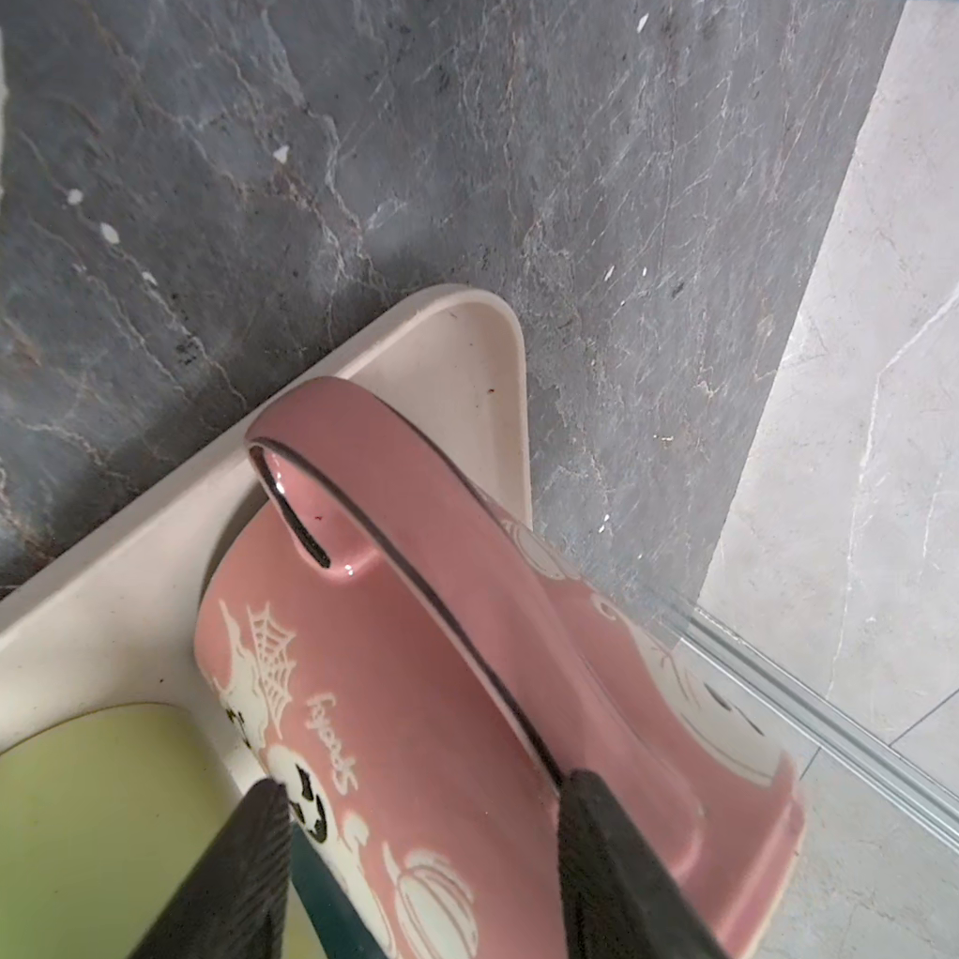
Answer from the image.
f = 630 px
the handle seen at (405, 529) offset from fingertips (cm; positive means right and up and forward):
(-0.4, 2.9, 3.1)
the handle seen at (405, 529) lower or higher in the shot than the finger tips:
higher
